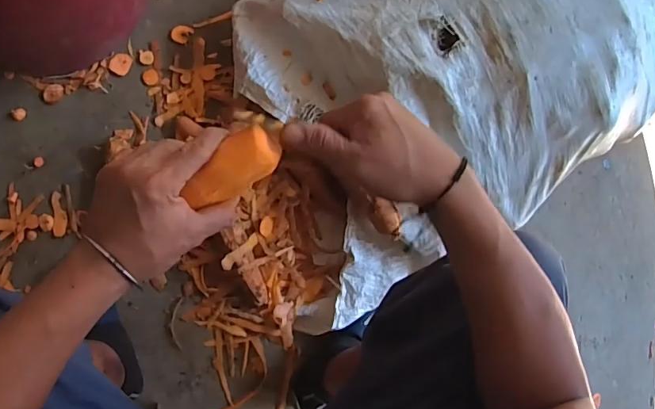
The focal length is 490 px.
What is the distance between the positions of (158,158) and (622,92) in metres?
0.71

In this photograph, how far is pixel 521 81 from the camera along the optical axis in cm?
67.6

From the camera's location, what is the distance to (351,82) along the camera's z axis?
75.3cm

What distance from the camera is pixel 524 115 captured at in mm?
691

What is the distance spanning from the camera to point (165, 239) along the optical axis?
1.120 feet

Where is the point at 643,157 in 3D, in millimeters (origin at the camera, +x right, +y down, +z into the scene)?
(838, -108, 1069)

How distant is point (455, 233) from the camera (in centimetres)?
36.9

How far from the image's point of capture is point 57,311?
29.8 centimetres

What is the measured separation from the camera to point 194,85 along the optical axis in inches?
31.98

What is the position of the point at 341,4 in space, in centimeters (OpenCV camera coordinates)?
(3.3, -29.8, 69.4)

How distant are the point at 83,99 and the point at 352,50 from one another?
473 millimetres

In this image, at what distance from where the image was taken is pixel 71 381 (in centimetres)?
40.6

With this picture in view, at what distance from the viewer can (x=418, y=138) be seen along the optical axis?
14.25 inches

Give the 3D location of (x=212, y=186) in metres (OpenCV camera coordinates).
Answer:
(-0.087, -0.014, 0.366)

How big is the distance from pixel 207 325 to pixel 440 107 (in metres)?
0.51
